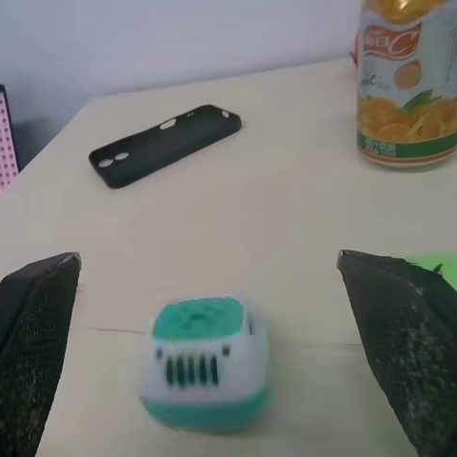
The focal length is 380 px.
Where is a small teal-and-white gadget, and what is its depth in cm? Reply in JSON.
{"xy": [205, 371], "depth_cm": 14.1}
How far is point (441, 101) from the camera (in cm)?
22.4
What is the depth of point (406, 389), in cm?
7.2
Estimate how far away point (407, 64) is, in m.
0.218
